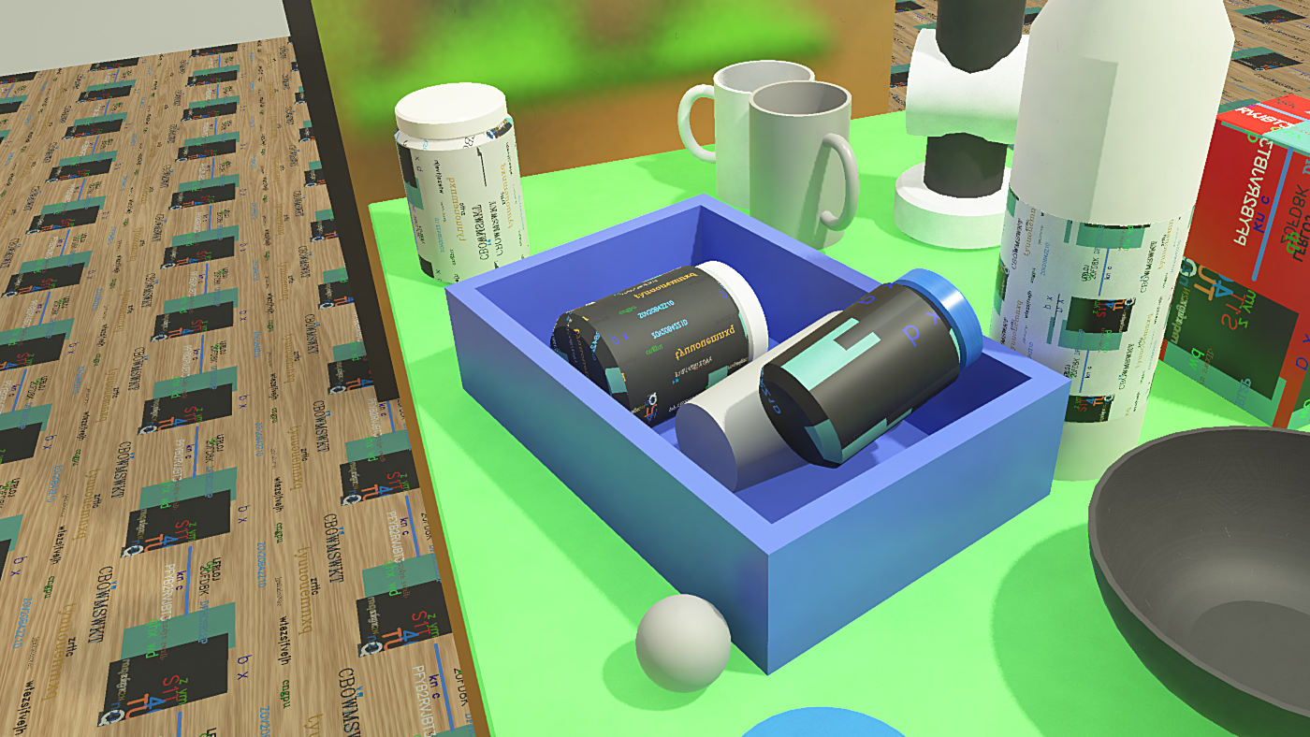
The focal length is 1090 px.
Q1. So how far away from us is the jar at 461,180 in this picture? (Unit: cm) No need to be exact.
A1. 77 centimetres

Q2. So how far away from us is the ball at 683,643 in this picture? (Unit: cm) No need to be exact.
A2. 47 centimetres

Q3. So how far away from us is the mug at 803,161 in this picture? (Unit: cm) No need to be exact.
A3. 79 centimetres

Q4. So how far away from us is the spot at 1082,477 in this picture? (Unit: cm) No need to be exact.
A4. 60 centimetres

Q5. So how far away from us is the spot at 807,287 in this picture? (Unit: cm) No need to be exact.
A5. 68 centimetres

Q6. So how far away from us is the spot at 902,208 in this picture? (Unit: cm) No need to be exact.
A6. 84 centimetres

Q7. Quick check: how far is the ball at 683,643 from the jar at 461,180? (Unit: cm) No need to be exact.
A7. 42 centimetres

